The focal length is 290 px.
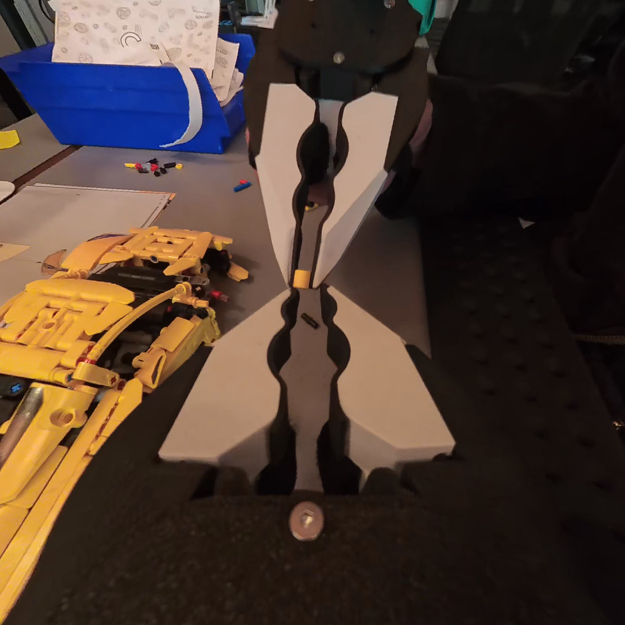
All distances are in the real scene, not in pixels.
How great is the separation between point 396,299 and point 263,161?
0.16 metres

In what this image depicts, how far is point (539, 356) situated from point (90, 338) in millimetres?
274

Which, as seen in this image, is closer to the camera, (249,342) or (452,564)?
(452,564)

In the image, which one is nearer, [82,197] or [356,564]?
[356,564]

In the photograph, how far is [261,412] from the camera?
7.2 cm

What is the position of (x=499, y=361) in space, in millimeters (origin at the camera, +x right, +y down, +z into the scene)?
(123, 33, 193)

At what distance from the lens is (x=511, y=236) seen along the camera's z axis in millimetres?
276

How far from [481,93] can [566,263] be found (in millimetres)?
159

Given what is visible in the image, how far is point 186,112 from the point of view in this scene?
1.291 feet

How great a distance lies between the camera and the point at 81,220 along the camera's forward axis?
329 millimetres

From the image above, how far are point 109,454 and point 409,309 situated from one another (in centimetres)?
22.5

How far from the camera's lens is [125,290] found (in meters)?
0.17

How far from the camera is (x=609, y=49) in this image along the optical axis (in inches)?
85.53

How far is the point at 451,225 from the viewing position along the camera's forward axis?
11.37 inches

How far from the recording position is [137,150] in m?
0.45

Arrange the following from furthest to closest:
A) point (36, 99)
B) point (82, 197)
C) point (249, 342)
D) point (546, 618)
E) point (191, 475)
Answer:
point (36, 99) > point (82, 197) > point (249, 342) > point (191, 475) > point (546, 618)

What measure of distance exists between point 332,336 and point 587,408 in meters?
0.18

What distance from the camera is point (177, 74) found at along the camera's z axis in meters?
0.36

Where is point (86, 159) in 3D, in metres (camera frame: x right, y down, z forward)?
(-0.325, -0.220, 0.428)

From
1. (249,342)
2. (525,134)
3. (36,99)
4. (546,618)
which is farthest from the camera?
(36,99)

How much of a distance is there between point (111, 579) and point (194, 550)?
1.2 cm

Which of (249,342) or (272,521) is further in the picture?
(249,342)

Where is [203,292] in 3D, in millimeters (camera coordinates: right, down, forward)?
(-86, -15, 231)
